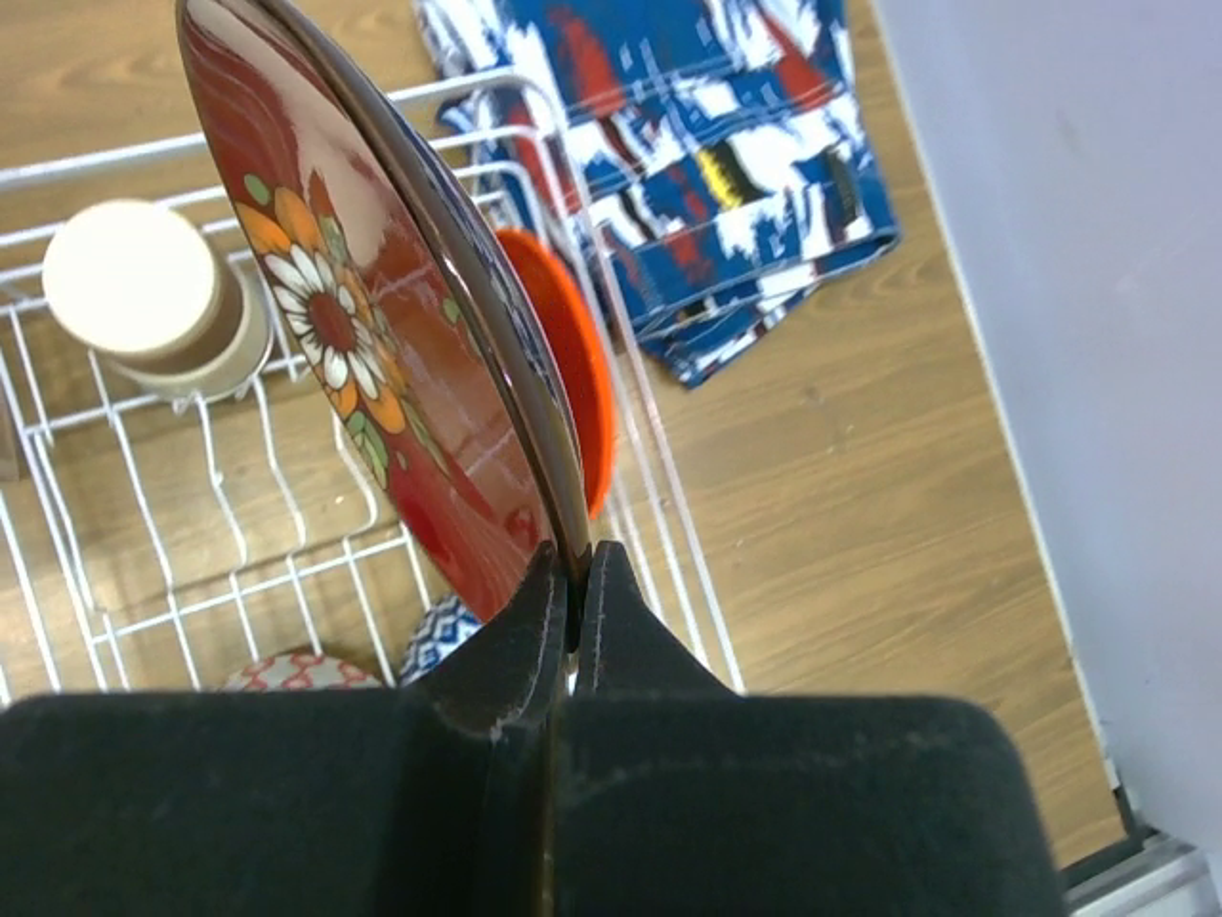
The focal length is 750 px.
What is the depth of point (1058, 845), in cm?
49.9
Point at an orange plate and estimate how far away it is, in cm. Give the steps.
Pixel: (566, 319)
Opposite edges: (530, 233), (610, 474)
Apparent size = sqrt((610 - 530)^2 + (474 - 233)^2) = 254 px
Real size: about 11.1 cm
Depth = focal length * real size / apparent size = 750 * 11.1 / 254 = 32.8 cm
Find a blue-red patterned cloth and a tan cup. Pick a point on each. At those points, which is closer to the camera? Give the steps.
Blue-red patterned cloth: pixel (707, 115), depth: about 43.5 cm
Tan cup: pixel (138, 285), depth: about 30.5 cm
Depths: 30.5 < 43.5
Answer: tan cup
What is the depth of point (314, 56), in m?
0.113
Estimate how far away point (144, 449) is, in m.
0.403
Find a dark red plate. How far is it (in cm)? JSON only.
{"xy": [405, 306], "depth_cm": 15.1}
